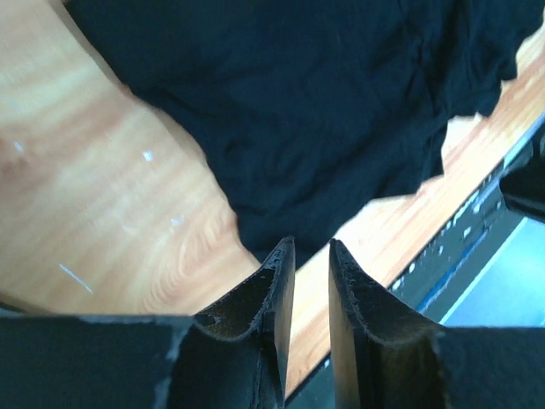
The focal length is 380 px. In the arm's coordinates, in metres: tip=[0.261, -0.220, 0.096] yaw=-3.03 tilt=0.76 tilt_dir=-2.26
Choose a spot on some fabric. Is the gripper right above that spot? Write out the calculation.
Fabric: pixel (314, 78)
Spot straight below the gripper: (226, 183)
Offset right in the picture: about 0.058 m
Offset up in the picture: about 0.055 m
Picture right, in the arm's axes = (cos(yaw), sin(yaw)) = (cos(-3.03), sin(-3.03)) = (-0.994, -0.111)
Picture up, in the arm's axes = (-sin(yaw), cos(yaw)) = (0.111, -0.994)
Move = offset right * picture right + offset up * picture up = 0.058 * (-0.994, -0.111) + 0.055 * (0.111, -0.994) = (-0.052, -0.061) m
New position = tip + move = (0.261, -0.220) + (-0.052, -0.061) = (0.209, -0.281) m
Distance to move = sqrt((-0.052)^2 + (-0.061)^2) = 0.080 m
Lined up (within 0.02 m)? 0.080 >= 0.02, so no
